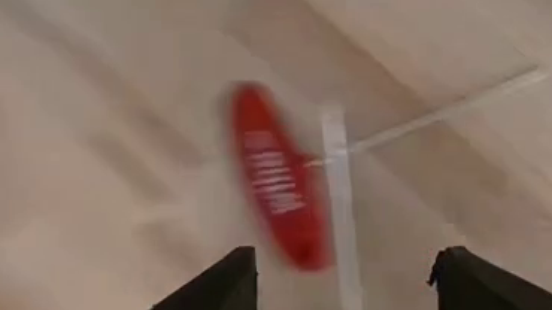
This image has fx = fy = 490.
- Taking 44 cm as the threshold, is the spot at pixel 314,289 beyond it from the camera? Reply YES or NO.
- NO
- What distance is the spot at pixel 108,230 from the camera at? (Unit: centimetres) A rough figure will do.
- About 20 cm from the camera.
- The spot at pixel 108,230 from the spot at pixel 51,266, distance? (Unit: centimetres) A rough figure will do.
- Roughly 3 cm.
- The spot at pixel 542,228 — depth? (Unit: centimetres) A rough figure will do.
- Roughly 18 cm from the viewpoint.
- What's the range from the camera to the spot at pixel 123,79? (Unit: centimetres) A rough figure will do.
- I'd estimate 21 cm.
- How far from the camera would you say the spot at pixel 127,231 is? (Unit: centimetres) A rough figure will do.
- About 20 cm.
- Range to the spot at pixel 212,82? (Unit: centimetres) A rough figure will do.
- 20 cm.
- How far away from the viewer does the spot at pixel 51,266 sit? (Unit: centimetres) A rough figure will do.
- Depth: 21 cm.
